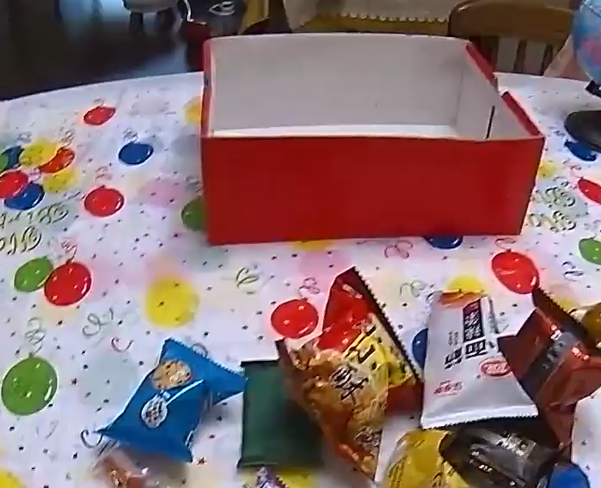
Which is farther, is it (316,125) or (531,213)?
(316,125)

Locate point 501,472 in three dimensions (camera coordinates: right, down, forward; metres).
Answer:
(0.121, 0.133, 0.353)

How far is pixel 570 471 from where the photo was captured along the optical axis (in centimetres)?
37.4

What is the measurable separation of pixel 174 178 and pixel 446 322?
0.316m

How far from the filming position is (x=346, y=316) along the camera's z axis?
1.271ft

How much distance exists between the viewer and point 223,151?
47.8cm

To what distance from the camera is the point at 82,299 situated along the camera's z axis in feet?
1.595

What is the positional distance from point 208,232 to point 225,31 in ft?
7.108

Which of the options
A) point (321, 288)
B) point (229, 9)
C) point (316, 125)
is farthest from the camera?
point (229, 9)

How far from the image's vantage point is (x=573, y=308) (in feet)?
1.605

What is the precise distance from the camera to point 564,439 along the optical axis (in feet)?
1.233

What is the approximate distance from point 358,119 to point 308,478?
0.435 m

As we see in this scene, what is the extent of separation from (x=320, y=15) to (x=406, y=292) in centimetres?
183.8

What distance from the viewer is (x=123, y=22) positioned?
3077mm

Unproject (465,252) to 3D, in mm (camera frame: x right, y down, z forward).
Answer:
(141, 5, 542)

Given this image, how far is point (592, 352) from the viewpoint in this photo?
0.366m

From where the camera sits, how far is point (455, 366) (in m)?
0.380

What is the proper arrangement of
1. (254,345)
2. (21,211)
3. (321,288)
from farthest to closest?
(21,211) → (321,288) → (254,345)

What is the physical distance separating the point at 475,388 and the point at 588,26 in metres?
0.477

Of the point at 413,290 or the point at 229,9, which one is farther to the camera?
the point at 229,9

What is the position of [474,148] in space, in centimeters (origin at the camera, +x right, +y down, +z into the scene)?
(13.4, -7.8, 49.0)

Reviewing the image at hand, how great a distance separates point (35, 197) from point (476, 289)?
0.419m

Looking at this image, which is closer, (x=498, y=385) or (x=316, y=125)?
(x=498, y=385)
